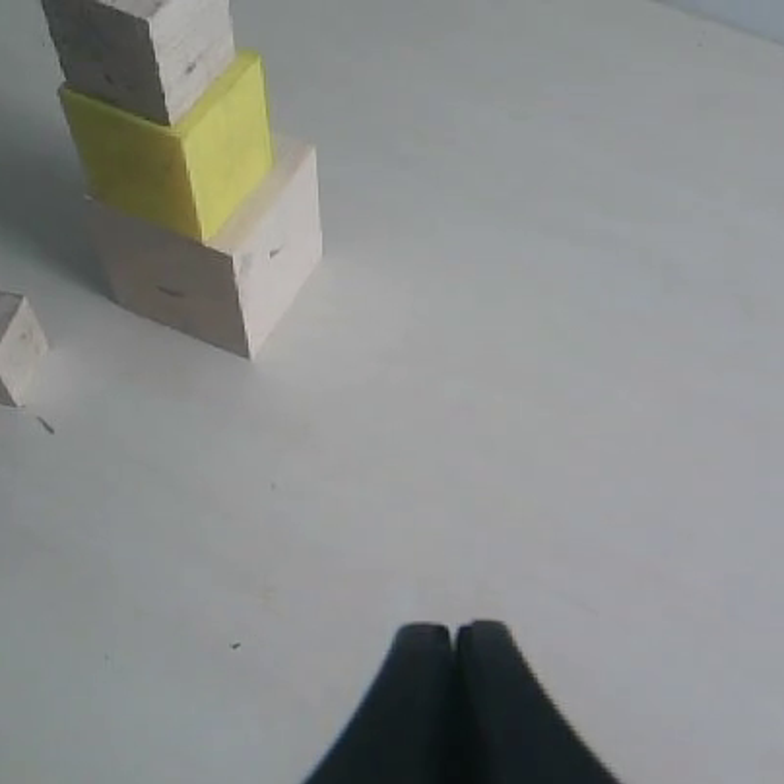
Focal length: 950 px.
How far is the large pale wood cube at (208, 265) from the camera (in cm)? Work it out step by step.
Actual size ≈ 11.4 cm
Edges: (114, 296), (321, 229)
Size in pixels = √((321 − 114)² + (296 − 229)²) = 218 px
Distance from the camera = focal length × actual size ÷ size in pixels = 950 × 11.4 ÷ 218 = 49.7 cm
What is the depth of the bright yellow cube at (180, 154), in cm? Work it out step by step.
Actual size ≈ 8.2 cm
Edges: (86, 172), (270, 137)
Size in pixels = √((270 − 86)² + (172 − 137)²) = 187 px
Distance from the camera = focal length × actual size ÷ size in pixels = 950 × 8.2 ÷ 187 = 41.7 cm
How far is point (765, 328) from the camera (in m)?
0.530
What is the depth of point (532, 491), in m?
0.468
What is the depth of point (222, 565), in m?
0.439
